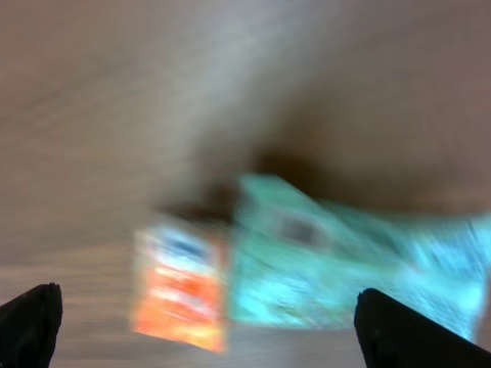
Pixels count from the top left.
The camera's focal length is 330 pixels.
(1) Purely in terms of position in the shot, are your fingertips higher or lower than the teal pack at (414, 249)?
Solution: In the shot, the fingertips appear lower than the teal pack at (414, 249).
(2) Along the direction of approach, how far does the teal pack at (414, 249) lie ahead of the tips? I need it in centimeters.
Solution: Roughly 6.4 cm.
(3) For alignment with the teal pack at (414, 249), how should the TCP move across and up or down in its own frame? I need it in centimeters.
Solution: The gripper should go 10.2 cm to the right and 2.8 cm down.
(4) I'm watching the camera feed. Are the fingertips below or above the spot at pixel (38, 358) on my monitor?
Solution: In the image, the fingertips are above the spot at pixel (38, 358).
